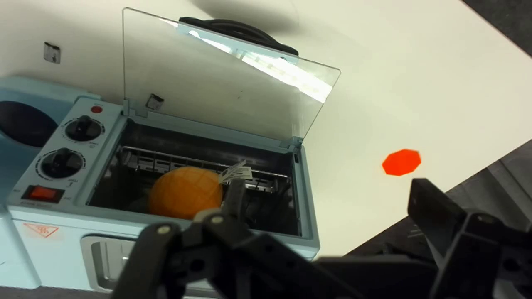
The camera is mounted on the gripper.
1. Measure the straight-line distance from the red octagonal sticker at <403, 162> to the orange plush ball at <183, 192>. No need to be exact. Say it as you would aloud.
Thirty-nine centimetres
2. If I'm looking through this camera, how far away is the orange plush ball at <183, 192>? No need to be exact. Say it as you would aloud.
Thirty-six centimetres
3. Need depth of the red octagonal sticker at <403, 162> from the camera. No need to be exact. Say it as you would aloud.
Fifty-four centimetres
